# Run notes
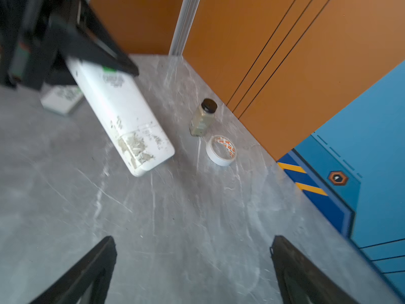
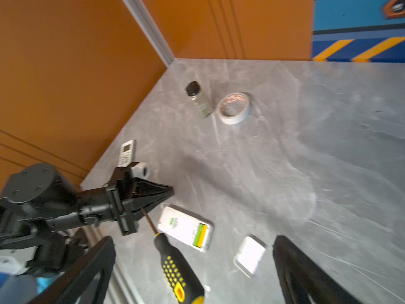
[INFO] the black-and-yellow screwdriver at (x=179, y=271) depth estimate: 191 mm
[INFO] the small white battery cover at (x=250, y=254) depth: 336 mm
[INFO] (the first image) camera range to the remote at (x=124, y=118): 146 mm
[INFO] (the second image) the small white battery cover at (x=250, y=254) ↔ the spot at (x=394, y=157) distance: 299 mm
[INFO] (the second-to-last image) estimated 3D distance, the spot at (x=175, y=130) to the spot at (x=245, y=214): 280 mm
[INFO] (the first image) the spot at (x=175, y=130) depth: 485 mm
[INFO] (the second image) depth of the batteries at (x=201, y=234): 379 mm
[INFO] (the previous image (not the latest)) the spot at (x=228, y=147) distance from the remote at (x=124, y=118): 419 mm
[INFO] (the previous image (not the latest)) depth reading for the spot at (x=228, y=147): 538 mm
